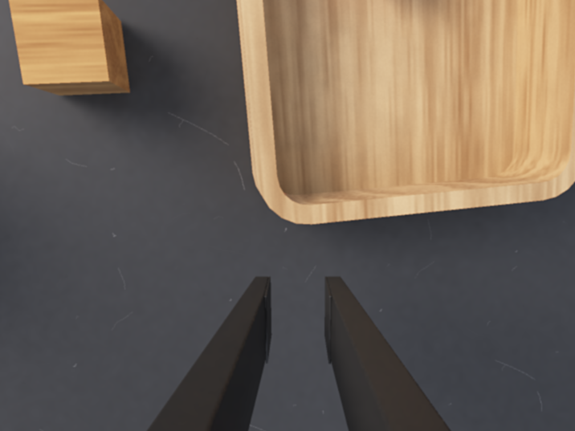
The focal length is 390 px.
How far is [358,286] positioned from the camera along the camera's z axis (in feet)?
0.651

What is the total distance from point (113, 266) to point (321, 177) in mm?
106

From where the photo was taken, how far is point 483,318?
0.212 metres

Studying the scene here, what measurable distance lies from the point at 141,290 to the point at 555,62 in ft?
0.689

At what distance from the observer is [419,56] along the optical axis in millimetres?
180

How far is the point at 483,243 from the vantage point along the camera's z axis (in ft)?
0.669

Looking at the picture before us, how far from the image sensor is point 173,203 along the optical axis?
17.9 centimetres

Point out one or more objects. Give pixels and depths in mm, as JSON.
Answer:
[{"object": "cube", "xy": [70, 46], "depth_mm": 136}]

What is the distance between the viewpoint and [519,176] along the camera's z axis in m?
0.181

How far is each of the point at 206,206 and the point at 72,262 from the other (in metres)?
0.066

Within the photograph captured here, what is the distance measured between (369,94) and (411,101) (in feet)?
0.070

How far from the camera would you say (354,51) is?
17.5 cm

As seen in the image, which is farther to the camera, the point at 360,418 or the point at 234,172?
the point at 234,172

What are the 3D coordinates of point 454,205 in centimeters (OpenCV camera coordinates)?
(6.9, -0.4, 15.8)

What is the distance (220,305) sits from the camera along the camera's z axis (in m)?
0.190

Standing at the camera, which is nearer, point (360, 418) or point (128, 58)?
point (360, 418)

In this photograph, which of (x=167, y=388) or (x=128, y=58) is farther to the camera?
(x=167, y=388)

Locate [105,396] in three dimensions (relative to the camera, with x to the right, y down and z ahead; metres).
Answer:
(-0.089, 0.089, 0.190)
